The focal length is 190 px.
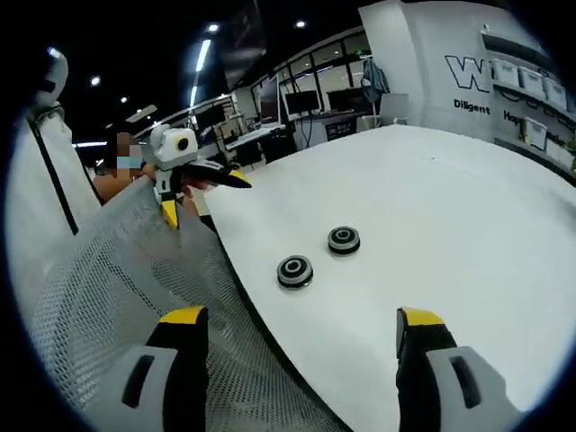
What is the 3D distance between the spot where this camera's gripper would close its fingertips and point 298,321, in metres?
0.067

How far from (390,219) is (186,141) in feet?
1.177

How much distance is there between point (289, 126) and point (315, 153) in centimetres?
25.5

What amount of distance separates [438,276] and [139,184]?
446 millimetres

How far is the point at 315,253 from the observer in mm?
258

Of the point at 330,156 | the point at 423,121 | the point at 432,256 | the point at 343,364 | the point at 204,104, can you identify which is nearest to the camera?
the point at 343,364

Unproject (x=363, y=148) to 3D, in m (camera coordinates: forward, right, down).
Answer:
(0.617, 0.238, -0.260)

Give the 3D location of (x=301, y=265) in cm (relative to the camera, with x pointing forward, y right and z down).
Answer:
(22.1, 0.7, 5.0)

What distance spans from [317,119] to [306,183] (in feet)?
6.242

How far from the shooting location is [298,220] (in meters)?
0.333

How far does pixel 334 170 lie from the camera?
1.601 feet

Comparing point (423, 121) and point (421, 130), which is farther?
point (423, 121)

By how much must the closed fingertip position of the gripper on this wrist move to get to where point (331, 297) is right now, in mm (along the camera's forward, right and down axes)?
(70, 35, 20)

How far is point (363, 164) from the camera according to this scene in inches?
19.24

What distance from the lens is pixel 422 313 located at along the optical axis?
3.31 inches

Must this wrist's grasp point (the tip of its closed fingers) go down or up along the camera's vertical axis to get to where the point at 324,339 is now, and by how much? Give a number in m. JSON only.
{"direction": "down", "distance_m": 0.050}

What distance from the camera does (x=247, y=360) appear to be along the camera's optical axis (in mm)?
144

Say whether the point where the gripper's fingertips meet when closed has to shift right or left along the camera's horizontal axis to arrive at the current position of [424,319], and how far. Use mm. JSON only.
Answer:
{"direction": "right", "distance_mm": 66}

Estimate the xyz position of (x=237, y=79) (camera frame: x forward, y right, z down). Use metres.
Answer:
(0.723, -0.293, -0.707)

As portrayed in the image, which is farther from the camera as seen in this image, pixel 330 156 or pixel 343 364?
pixel 330 156

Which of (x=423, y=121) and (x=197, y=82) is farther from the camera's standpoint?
(x=197, y=82)

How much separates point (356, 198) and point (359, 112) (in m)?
2.302

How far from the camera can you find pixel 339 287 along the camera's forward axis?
0.203m

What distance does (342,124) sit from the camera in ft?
6.805

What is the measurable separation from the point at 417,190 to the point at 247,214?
0.356m

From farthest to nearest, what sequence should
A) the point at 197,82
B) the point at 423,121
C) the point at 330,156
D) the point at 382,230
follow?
1. the point at 197,82
2. the point at 423,121
3. the point at 330,156
4. the point at 382,230

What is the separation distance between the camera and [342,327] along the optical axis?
0.534 ft
